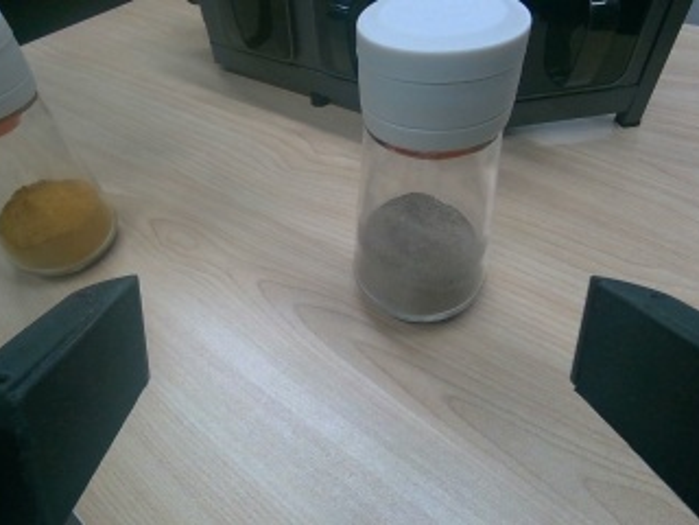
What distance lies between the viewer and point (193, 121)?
387mm

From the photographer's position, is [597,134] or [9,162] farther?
[597,134]

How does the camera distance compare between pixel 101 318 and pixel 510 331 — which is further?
pixel 510 331

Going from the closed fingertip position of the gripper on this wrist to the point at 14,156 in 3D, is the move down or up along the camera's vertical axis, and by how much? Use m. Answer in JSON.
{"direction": "up", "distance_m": 0.057}

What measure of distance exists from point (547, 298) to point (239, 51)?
334 millimetres

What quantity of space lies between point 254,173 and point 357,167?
7.2 cm

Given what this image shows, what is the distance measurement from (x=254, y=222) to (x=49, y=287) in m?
0.125

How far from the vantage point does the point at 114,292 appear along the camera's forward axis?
7.9cm

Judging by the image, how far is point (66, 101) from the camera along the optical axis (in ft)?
1.415

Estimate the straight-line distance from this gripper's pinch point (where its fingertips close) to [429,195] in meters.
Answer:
0.083

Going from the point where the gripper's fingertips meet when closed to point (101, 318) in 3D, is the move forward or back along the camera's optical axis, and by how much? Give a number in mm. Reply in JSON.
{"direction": "back", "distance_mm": 40}

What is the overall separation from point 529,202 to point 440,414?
153mm

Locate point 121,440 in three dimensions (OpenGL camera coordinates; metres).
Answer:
(-0.098, -0.077, -0.197)

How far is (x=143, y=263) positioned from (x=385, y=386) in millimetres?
159

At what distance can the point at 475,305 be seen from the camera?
24.2 cm

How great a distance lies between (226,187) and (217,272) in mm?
80

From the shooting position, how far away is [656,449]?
8.2 cm

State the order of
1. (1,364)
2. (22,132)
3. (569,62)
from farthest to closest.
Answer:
(569,62) > (22,132) > (1,364)

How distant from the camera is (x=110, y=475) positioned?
18.7 centimetres

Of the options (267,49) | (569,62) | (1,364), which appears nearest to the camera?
(1,364)

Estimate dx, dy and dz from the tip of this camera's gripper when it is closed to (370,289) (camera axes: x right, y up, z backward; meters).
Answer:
(0.009, -0.006, -0.120)

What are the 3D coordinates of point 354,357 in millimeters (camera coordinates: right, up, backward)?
(2, -44, -223)

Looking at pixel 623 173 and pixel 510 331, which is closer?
pixel 510 331

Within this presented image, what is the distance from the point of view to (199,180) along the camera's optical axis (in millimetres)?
328

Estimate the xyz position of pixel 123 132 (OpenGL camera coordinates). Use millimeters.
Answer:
(-188, 108, -381)

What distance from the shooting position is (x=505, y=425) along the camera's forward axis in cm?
19.9

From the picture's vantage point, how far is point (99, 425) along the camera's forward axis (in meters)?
0.072
